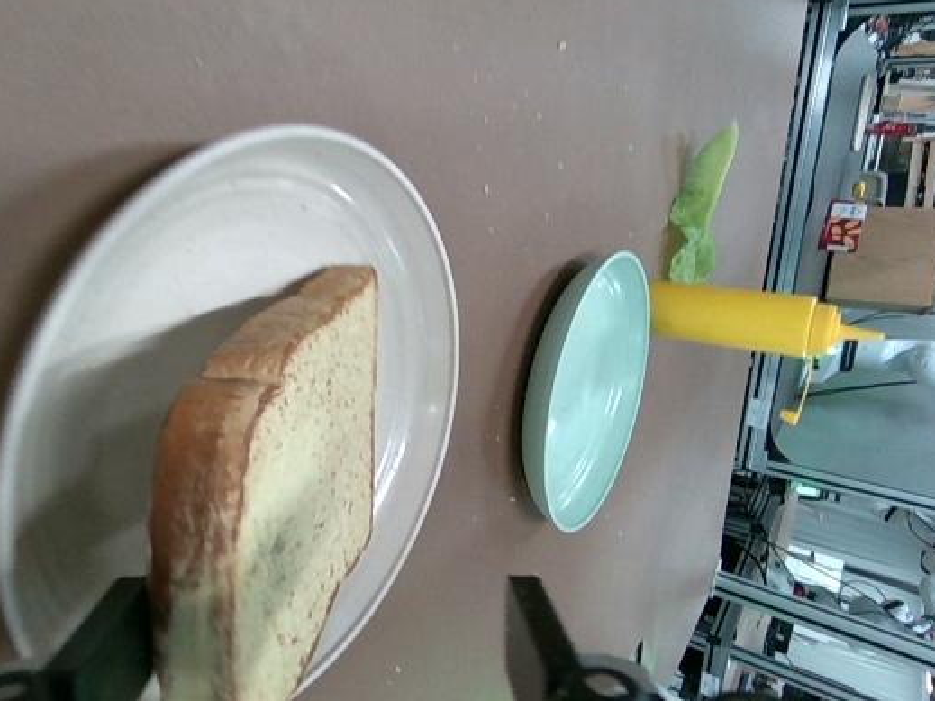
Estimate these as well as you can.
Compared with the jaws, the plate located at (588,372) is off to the right.
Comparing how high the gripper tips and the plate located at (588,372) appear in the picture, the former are lower.
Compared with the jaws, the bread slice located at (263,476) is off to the left.
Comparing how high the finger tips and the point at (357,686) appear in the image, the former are higher.
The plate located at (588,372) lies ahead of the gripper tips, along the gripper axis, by 35.5cm.
